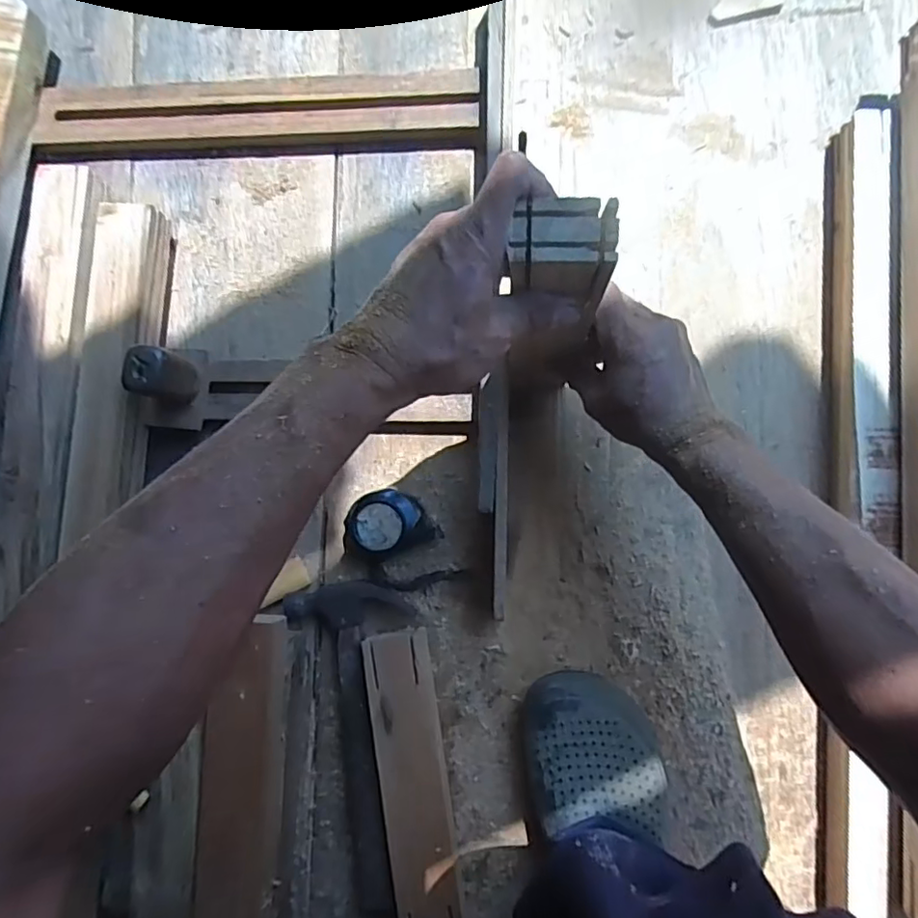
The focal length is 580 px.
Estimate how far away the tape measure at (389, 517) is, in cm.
50.1
